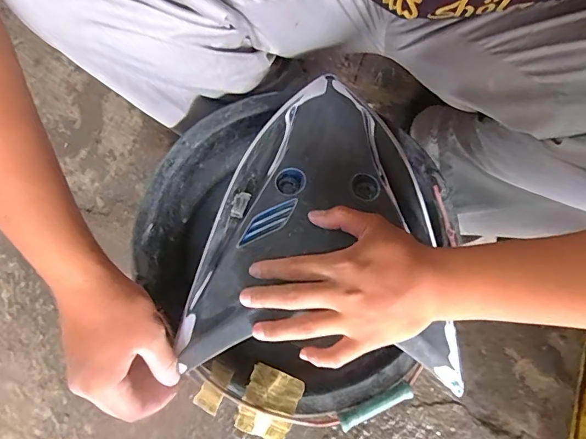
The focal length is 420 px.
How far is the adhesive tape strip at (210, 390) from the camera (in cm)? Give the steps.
Opposite edges: (226, 366), (203, 410)
True span ≈ 4.7 cm
Apparent span = √((226 - 203)² + (410 - 366)²) = 50 px
Distance = focal length · true span / apparent span = 420 · 4.7 / 50 = 39.5 cm
